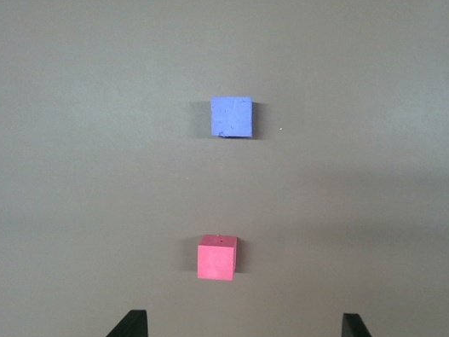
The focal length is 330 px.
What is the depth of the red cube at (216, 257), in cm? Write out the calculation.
Actual size ≈ 7.7 cm
Opposite edges: (215, 280), (218, 235)
Size in pixels = √((218 − 215)² + (280 − 235)²) = 45 px
Depth = focal length × actual size / size in pixels = 330 × 7.7 / 45 = 56.5 cm
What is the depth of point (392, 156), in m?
0.577
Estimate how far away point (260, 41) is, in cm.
53.6
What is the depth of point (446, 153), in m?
0.576
